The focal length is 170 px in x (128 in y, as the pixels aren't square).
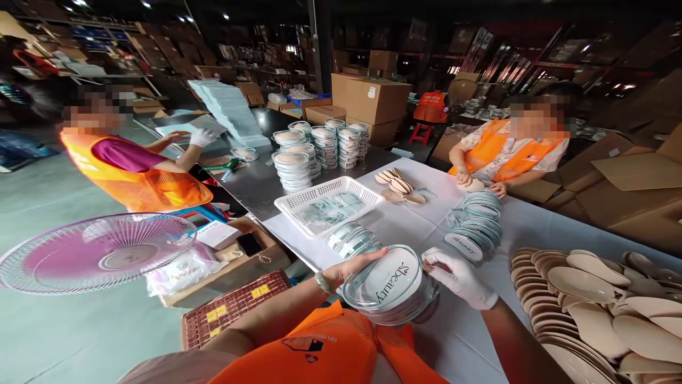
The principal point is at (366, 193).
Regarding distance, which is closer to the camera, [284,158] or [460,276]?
[460,276]

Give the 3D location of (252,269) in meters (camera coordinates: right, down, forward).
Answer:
(-0.745, 0.660, 1.104)

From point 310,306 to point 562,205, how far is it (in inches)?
112.61

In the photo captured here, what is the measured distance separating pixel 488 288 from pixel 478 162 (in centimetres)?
103.7

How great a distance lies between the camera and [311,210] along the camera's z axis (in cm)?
81.5

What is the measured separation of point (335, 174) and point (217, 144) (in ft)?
3.803

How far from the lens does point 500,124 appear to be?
3.010ft

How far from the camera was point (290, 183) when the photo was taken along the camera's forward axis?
3.009 ft

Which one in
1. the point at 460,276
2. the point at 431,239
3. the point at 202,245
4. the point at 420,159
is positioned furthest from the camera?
the point at 420,159

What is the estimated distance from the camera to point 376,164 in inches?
59.79

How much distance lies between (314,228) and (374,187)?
1.510 feet

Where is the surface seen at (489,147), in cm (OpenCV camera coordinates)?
(70.4, -35.1, 96.7)

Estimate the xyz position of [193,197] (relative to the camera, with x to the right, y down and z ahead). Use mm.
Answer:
(-1240, 35, 1215)

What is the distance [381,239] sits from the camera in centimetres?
73.0

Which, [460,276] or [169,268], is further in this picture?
[169,268]

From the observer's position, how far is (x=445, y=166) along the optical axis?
8.054ft

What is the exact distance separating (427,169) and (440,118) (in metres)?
2.007

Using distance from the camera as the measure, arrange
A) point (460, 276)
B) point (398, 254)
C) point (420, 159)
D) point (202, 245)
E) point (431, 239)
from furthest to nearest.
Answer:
point (420, 159)
point (202, 245)
point (431, 239)
point (398, 254)
point (460, 276)

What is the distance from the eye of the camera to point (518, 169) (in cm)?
96.9

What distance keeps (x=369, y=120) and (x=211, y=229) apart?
7.389 ft

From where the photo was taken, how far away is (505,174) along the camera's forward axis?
1.017 metres

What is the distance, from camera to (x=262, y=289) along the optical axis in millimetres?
755
